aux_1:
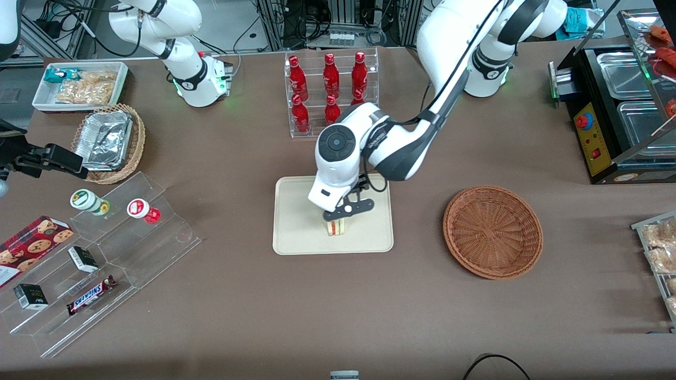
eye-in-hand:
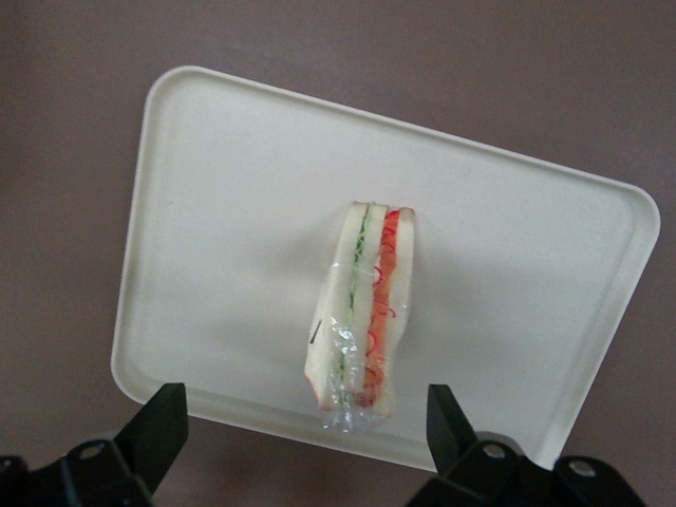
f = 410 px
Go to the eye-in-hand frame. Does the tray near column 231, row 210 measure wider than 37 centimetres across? No.
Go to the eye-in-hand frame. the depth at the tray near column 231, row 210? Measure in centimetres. 30.6
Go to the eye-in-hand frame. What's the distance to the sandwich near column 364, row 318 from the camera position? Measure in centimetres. 24.1
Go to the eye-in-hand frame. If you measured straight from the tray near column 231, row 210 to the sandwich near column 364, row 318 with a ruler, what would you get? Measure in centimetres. 13.5
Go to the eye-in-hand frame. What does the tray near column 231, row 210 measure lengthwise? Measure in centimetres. 38.3
